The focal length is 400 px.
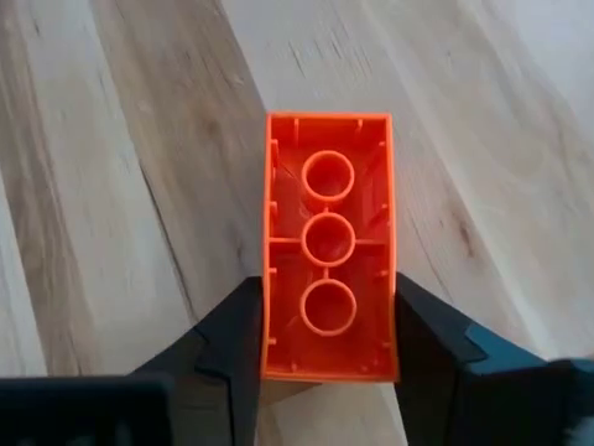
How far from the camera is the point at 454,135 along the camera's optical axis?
0.124 metres

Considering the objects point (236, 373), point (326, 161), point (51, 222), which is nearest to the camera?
point (236, 373)

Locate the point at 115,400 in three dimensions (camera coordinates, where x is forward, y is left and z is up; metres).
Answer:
(0.035, 0.016, -0.016)

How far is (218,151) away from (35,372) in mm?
84

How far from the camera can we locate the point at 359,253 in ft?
0.320

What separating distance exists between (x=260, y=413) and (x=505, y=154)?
0.104 metres

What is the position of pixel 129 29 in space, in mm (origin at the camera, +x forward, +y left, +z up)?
(134, 57, 66)

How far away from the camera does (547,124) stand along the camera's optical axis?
0.124m

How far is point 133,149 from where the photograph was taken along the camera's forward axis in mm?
125

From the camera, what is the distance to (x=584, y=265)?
0.116 metres

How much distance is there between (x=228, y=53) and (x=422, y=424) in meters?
0.118

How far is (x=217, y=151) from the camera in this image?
0.125 meters

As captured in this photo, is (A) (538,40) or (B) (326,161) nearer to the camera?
(B) (326,161)

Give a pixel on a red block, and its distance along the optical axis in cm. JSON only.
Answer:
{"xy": [328, 268], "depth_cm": 9.6}

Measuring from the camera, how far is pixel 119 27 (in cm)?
13.4

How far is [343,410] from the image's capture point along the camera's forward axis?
109 millimetres

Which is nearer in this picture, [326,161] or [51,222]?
[326,161]
